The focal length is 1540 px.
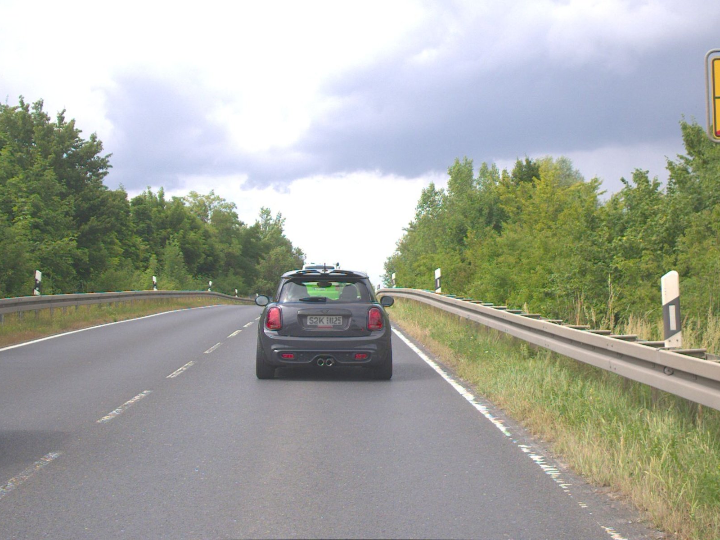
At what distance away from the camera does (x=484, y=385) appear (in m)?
18.7

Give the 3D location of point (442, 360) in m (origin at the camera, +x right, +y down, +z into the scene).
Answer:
(1.25, 1.37, 23.51)

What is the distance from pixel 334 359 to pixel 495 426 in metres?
5.38

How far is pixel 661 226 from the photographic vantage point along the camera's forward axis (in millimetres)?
28633

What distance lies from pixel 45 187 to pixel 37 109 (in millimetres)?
5485

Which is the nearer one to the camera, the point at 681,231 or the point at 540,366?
the point at 540,366

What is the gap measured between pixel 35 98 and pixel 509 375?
4621 centimetres

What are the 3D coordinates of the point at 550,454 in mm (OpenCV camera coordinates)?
(1467, 1416, 11930)

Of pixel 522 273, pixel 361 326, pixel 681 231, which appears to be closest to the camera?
pixel 361 326

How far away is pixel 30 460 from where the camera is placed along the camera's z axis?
11.4 m

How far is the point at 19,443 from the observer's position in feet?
40.6

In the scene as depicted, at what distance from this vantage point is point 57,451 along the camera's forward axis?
11.8 metres

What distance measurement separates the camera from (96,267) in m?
66.6

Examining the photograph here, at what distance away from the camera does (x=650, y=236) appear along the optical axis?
28.6 m

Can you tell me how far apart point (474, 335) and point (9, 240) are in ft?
68.7

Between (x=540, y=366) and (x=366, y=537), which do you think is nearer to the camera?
(x=366, y=537)

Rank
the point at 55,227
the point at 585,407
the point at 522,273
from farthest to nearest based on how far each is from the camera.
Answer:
1. the point at 55,227
2. the point at 522,273
3. the point at 585,407

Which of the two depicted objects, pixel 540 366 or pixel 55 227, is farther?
pixel 55 227

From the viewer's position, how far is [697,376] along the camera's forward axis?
36.4 ft

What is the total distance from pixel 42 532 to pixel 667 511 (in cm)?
348

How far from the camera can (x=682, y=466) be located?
9745 millimetres

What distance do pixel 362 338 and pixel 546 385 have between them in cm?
342

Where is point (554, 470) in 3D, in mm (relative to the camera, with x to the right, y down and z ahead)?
(1373, 1409, 10904)
